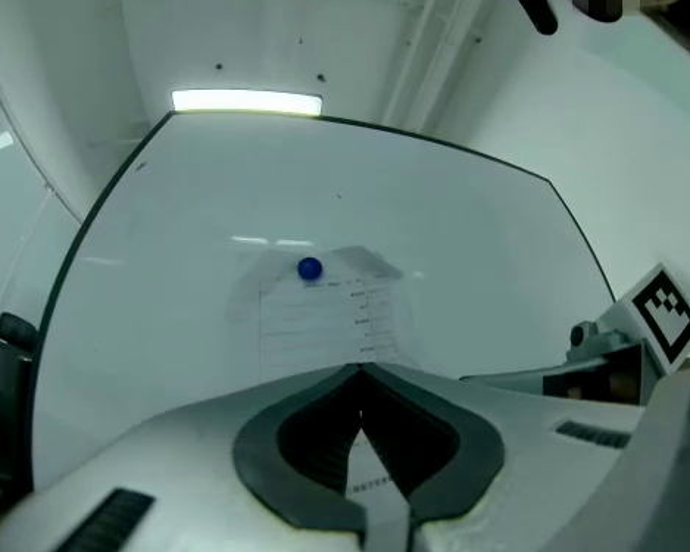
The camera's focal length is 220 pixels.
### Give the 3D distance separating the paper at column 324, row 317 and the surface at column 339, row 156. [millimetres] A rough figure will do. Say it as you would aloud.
three hundred millimetres

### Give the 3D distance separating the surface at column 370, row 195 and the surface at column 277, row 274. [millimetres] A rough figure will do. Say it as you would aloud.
two hundred millimetres

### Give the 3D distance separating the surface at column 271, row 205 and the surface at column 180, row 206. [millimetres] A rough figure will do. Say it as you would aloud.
one hundred thirty-six millimetres

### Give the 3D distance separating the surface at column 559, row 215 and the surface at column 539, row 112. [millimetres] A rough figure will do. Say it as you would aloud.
one thousand one hundred sixteen millimetres

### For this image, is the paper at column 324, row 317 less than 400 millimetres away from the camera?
yep

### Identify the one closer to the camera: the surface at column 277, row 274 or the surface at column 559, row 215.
the surface at column 277, row 274

